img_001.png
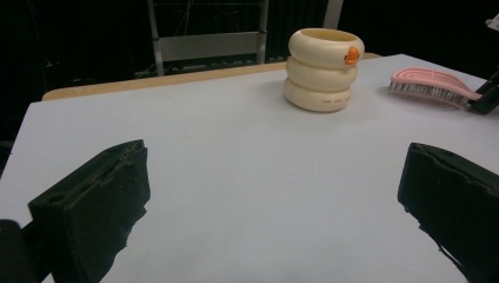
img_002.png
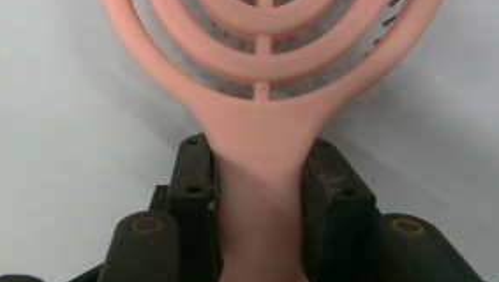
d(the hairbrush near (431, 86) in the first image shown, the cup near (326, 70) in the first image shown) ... 211 mm
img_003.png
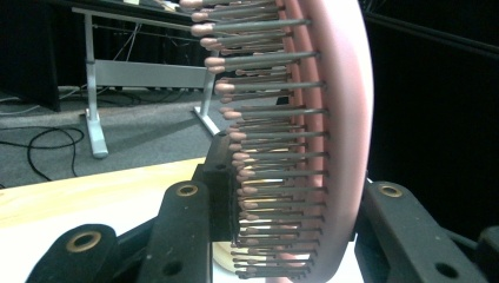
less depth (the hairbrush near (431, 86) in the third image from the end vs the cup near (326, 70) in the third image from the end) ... The cup
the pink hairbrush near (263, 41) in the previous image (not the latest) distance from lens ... 70 mm
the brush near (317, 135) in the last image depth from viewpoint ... 64 mm
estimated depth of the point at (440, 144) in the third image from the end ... 321 mm
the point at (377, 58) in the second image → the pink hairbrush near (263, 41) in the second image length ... 21 mm
